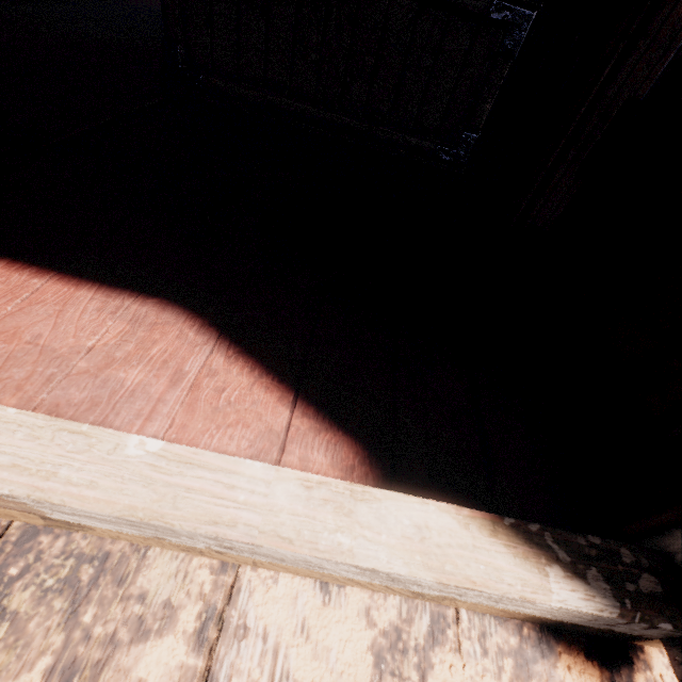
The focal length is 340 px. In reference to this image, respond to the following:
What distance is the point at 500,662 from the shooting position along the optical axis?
0.65 meters

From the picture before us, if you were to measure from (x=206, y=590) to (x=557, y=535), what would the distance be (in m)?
0.66

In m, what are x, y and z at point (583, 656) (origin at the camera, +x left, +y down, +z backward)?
(-0.49, 0.63, -0.68)

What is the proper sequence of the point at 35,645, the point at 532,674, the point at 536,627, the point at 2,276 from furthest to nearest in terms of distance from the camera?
the point at 2,276
the point at 536,627
the point at 532,674
the point at 35,645

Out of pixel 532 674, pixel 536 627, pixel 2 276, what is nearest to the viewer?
pixel 532 674

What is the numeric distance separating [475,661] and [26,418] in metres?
0.91

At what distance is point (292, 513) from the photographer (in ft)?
1.84

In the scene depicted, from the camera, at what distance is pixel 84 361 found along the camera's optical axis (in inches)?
30.3

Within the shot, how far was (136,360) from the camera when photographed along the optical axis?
800 millimetres

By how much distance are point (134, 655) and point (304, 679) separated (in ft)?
0.91

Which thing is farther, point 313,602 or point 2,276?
point 2,276

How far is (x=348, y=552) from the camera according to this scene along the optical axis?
541 millimetres

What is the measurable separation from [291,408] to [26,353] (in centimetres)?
59

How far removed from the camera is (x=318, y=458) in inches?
28.8

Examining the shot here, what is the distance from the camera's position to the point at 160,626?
0.58m

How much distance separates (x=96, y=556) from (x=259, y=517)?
346mm

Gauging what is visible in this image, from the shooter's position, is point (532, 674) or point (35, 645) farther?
point (532, 674)

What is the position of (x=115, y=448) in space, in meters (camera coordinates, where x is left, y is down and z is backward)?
(0.38, 0.18, -0.57)

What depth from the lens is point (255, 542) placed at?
20.9 inches

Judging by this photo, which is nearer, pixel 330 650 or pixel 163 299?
pixel 330 650

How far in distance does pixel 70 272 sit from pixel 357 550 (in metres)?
1.02

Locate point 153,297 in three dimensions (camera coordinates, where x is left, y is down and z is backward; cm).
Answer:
(52, -12, -95)

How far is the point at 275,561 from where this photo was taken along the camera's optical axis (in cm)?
59
